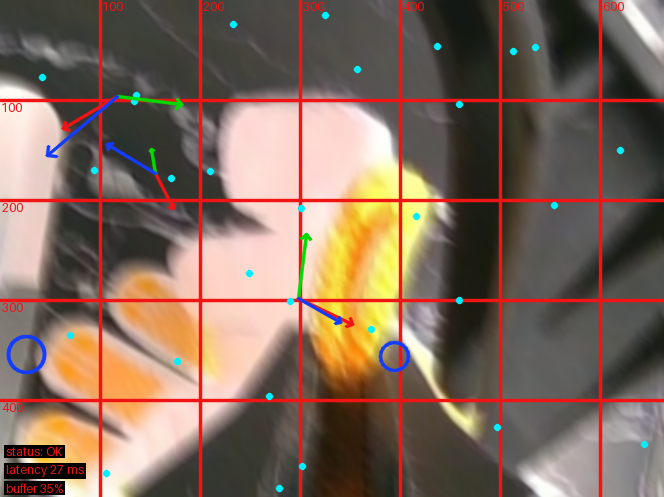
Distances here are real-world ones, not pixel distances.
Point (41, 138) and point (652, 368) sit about 199 mm from each other.
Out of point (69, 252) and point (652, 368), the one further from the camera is point (69, 252).
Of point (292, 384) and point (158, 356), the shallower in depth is point (292, 384).
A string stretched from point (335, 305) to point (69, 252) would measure 281 mm.
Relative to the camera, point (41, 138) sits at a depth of 314 mm.
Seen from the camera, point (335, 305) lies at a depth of 129 mm.
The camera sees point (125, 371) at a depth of 375 mm.
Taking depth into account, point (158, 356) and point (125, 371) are 15 mm apart.
